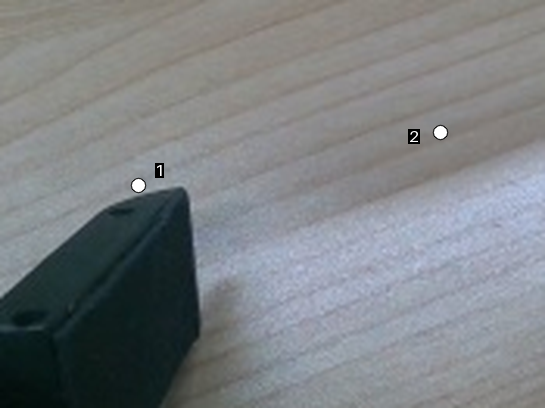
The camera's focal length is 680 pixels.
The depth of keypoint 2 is 11.9 cm.
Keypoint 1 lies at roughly 12.3 cm from the camera.
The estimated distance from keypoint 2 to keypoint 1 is 5.4 cm.
